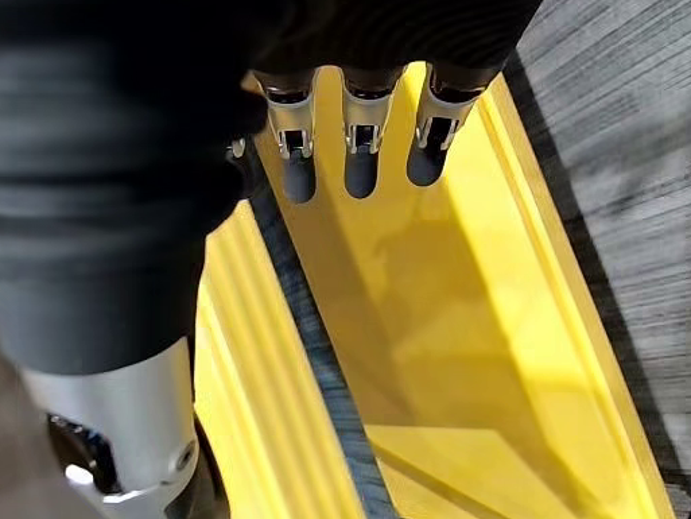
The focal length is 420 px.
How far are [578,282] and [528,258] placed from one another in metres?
0.053

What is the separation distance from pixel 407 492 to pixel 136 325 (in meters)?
0.851

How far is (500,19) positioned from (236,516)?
275 millimetres

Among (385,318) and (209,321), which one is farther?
(385,318)

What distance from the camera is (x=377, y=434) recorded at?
0.805 metres

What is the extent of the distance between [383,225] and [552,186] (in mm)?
236

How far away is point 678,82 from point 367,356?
0.563 meters

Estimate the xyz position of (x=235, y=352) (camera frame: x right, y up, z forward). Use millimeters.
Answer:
(-53, -44, 202)

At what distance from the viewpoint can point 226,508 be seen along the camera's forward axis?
0.255 metres

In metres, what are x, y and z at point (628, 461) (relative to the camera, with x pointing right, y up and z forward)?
(0.286, -0.205, 0.432)

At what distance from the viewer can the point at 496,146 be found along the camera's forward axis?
17.10 inches

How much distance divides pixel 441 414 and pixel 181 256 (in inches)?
25.32

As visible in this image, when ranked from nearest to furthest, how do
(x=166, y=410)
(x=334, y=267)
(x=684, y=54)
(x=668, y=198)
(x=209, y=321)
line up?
(x=166, y=410) < (x=209, y=321) < (x=684, y=54) < (x=668, y=198) < (x=334, y=267)

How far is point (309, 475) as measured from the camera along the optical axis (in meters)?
0.211

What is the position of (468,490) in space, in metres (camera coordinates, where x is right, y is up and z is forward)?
(0.184, -0.347, 0.641)

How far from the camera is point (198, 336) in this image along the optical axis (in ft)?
0.704

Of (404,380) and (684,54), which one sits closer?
(684,54)

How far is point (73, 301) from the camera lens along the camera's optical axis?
55 mm

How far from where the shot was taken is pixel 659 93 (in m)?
0.466

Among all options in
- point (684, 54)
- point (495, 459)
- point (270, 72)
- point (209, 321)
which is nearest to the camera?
point (270, 72)

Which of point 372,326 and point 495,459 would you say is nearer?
point 495,459

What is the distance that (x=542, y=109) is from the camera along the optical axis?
22.35 inches

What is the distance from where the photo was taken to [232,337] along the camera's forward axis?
20.3 cm
